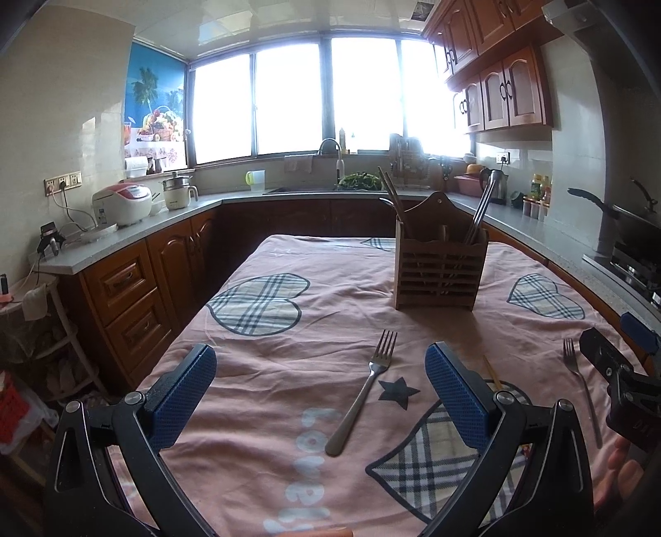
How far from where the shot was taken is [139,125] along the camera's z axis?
1341mm

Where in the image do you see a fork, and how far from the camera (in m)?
[364,393], 0.241 m

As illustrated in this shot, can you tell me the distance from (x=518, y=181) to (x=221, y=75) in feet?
8.657

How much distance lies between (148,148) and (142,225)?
107.1 centimetres

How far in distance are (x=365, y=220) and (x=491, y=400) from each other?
57.64 inches

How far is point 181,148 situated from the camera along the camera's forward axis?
1.942 meters

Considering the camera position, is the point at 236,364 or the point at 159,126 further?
the point at 159,126

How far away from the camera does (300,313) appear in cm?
38.2

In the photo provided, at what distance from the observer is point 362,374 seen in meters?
0.266

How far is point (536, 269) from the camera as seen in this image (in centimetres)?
47.2

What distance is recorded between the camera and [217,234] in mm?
1508

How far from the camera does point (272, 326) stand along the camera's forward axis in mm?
352

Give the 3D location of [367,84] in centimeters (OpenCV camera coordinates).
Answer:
(42.6, -160.0, 173.2)

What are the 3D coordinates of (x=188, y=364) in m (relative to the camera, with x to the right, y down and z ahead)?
(-0.051, 0.037, 0.086)

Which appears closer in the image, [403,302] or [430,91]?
[403,302]

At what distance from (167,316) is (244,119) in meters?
1.828

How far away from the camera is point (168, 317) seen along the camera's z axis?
106.0cm

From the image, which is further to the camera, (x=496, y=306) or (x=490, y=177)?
(x=490, y=177)
